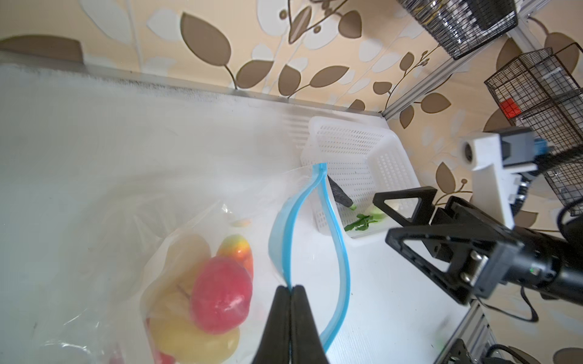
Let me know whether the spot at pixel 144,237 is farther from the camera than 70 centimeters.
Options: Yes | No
No
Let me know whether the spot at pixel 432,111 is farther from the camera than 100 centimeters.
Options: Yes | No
No
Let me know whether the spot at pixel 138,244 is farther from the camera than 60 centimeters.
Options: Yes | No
No
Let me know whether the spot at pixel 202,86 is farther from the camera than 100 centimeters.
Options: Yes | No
No
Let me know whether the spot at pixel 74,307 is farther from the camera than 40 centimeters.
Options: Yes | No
No
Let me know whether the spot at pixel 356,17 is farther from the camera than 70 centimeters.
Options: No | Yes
No
